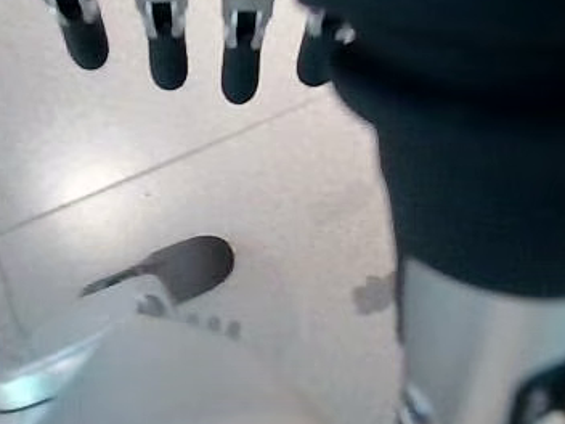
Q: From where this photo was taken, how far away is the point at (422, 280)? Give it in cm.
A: 8.8cm
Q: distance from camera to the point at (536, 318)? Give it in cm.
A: 8.2cm
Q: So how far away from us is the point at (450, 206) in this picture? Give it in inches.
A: 3.1in
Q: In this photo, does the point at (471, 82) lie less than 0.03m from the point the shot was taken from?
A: no
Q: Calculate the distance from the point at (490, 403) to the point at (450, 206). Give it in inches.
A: 1.6in
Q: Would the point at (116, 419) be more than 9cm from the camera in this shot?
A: yes
